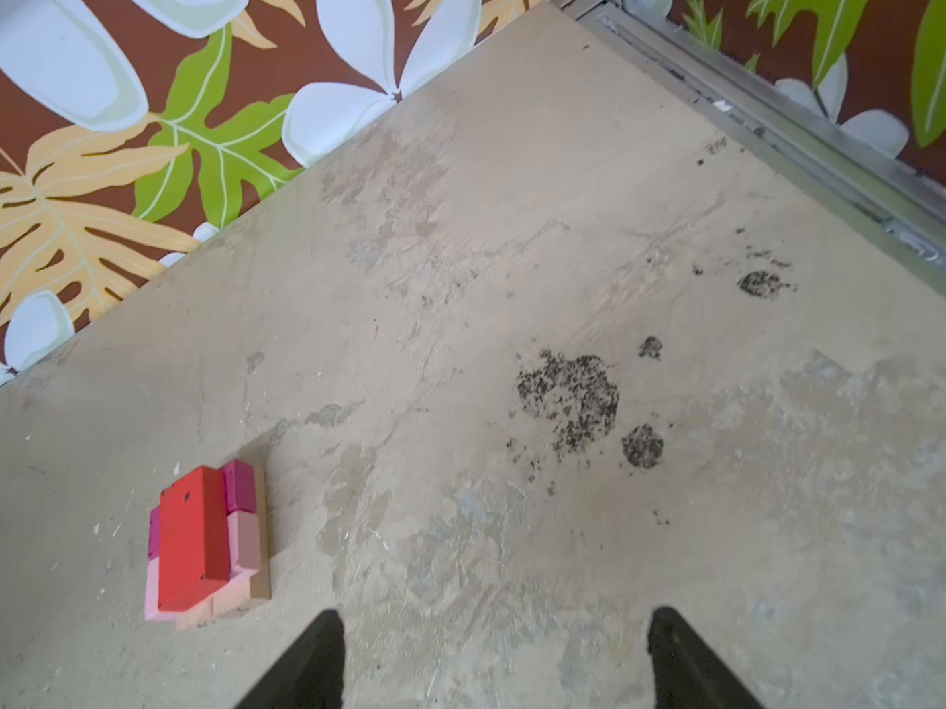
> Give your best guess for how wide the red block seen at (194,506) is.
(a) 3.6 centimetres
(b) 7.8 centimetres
a
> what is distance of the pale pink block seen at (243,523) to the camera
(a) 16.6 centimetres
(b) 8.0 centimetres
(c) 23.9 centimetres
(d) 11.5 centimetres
c
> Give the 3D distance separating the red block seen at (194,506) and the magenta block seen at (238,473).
2.9 centimetres.
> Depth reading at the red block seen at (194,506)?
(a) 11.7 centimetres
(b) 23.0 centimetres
b
